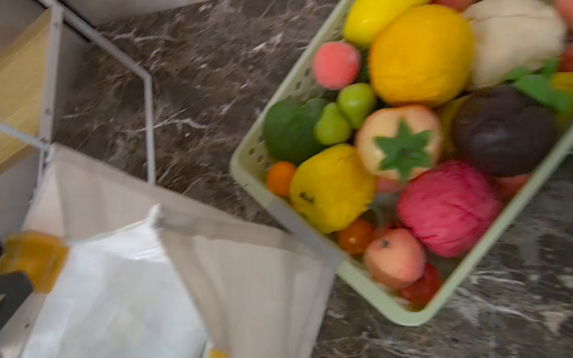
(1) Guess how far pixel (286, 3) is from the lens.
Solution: 494 millimetres
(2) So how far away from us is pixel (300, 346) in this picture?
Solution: 305 millimetres
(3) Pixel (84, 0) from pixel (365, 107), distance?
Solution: 662 millimetres
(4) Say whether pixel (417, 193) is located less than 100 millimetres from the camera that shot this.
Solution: no
